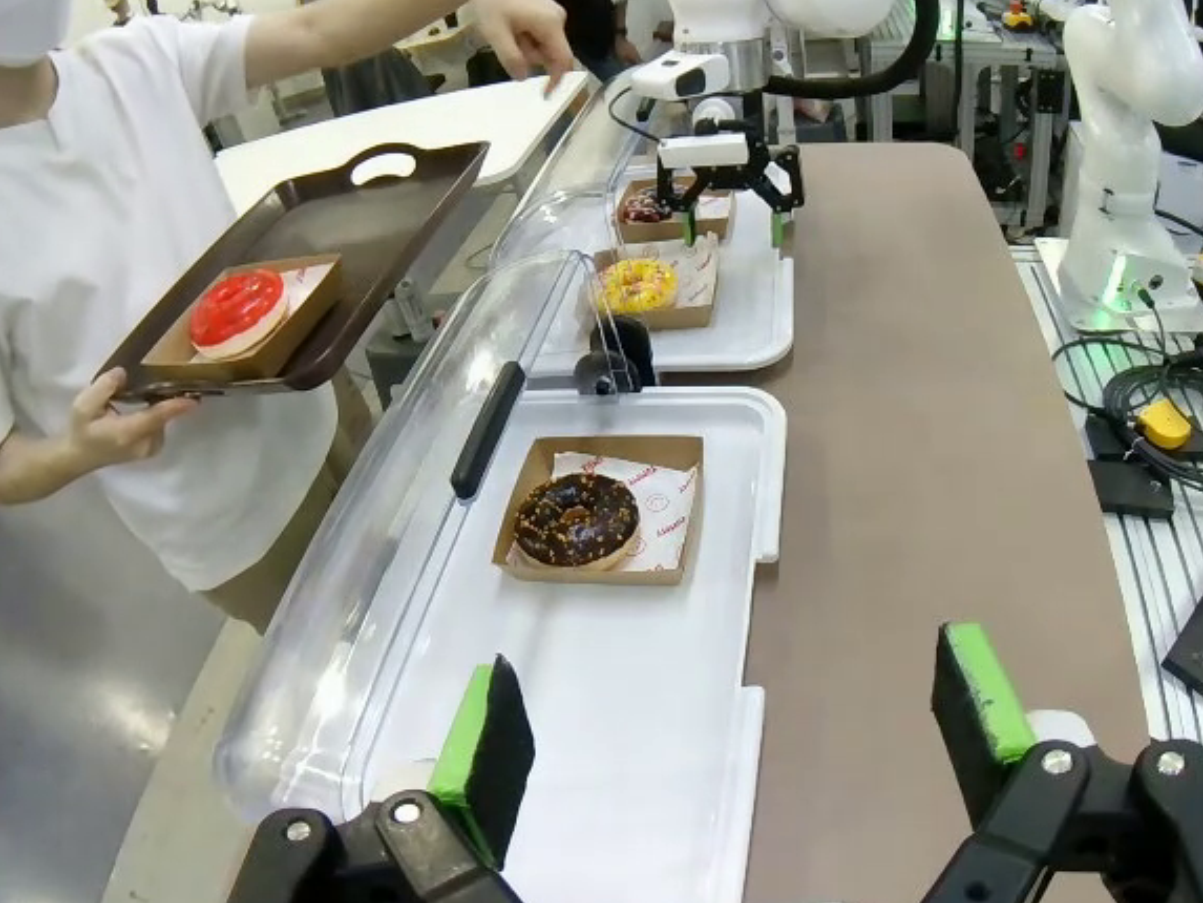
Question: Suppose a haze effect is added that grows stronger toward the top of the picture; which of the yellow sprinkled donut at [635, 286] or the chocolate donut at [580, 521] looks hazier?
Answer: the yellow sprinkled donut

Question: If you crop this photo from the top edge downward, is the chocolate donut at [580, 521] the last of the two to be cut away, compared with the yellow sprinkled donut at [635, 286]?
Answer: yes

